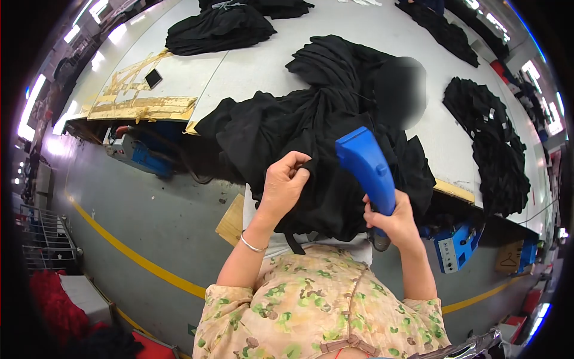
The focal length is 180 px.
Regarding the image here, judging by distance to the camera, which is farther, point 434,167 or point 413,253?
point 434,167

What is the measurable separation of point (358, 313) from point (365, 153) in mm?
229

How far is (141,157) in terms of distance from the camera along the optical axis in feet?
3.006

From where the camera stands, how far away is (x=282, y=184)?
290 mm

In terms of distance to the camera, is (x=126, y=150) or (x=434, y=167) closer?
(x=434, y=167)

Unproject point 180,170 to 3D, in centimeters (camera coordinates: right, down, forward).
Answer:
(-91.2, -13.2, 126.9)

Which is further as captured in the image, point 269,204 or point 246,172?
point 246,172

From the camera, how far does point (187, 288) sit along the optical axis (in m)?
1.169

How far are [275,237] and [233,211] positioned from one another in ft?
0.696

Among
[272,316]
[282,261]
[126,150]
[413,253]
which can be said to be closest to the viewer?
[272,316]

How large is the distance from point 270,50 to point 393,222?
776 millimetres

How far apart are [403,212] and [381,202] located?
46mm

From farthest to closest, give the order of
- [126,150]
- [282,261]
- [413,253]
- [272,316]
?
1. [126,150]
2. [282,261]
3. [413,253]
4. [272,316]

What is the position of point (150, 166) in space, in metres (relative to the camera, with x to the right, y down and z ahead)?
(-1.104, -0.153, 1.081)

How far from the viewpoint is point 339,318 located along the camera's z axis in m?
0.200

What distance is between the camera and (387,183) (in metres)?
0.232

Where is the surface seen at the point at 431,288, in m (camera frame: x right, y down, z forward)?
(0.292, 0.217, 0.260)

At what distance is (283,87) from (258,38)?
32.8 centimetres

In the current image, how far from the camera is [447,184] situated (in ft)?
1.691

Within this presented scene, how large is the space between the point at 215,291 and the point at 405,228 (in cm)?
35.9

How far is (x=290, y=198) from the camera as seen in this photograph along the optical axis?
0.295 meters

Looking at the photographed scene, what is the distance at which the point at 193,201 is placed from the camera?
1.286 meters

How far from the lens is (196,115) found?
552 millimetres
